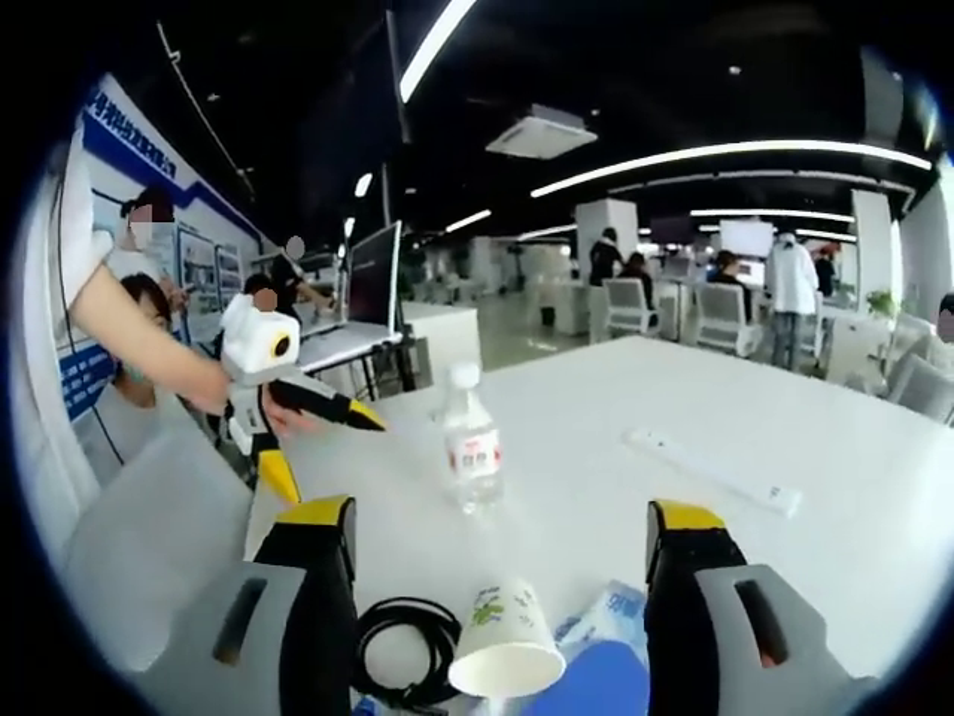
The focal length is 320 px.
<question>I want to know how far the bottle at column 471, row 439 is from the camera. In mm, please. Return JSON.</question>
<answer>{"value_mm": 301}</answer>
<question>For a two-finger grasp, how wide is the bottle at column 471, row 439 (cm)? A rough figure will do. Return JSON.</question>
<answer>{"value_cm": 5}</answer>
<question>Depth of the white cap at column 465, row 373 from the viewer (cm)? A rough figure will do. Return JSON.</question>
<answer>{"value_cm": 30}</answer>
